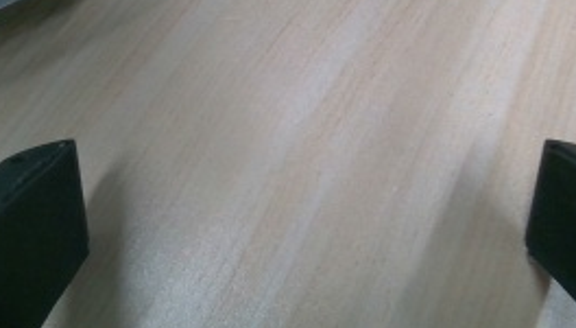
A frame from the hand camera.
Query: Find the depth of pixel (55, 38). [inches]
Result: 4.6 inches
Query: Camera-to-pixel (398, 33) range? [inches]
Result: 4.8 inches
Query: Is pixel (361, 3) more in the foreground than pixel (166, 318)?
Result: no
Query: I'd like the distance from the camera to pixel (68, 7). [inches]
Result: 4.7 inches
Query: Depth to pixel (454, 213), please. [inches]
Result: 4.1 inches
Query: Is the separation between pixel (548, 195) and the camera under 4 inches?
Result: yes
